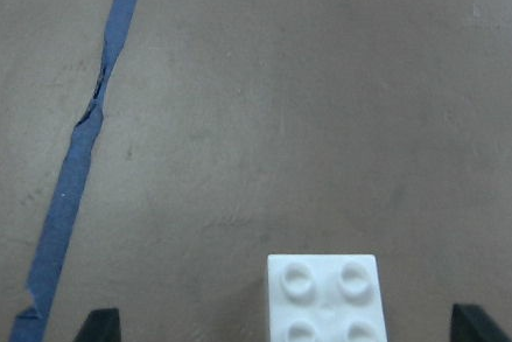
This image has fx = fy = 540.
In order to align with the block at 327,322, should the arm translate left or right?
right
